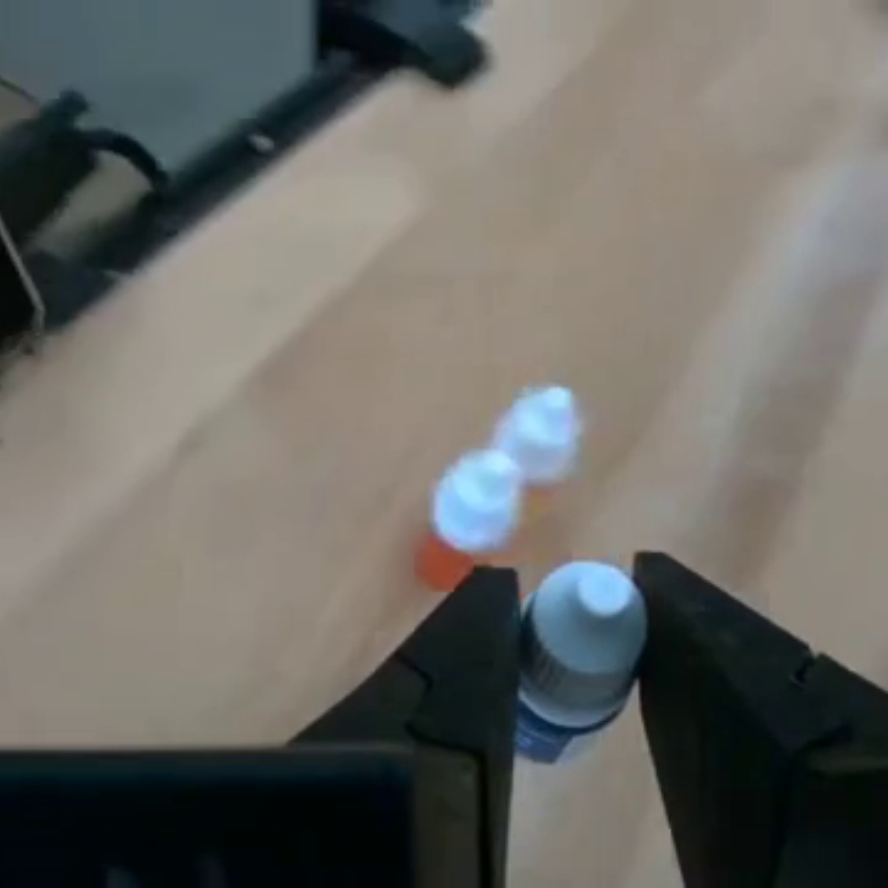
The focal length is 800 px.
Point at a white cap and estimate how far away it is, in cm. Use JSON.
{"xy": [538, 427], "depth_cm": 16.7}
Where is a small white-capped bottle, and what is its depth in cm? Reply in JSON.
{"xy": [583, 617], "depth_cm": 9.2}
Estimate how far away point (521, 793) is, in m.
0.17
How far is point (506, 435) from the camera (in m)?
0.17
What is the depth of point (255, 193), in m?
0.24
